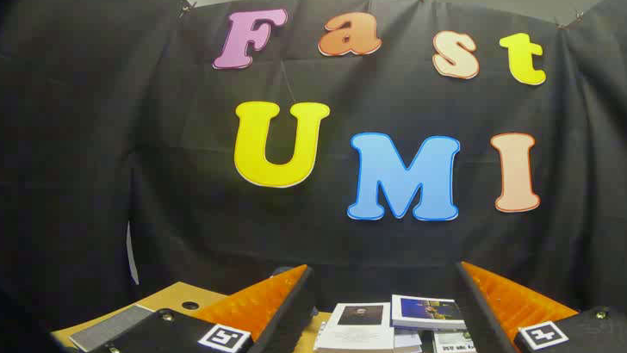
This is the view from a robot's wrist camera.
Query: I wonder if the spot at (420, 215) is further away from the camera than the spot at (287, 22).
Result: no
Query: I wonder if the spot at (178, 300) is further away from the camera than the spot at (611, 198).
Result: yes
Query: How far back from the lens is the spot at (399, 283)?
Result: approximately 830 mm
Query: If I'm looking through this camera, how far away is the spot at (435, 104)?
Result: approximately 853 mm
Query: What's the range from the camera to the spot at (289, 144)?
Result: approximately 952 mm
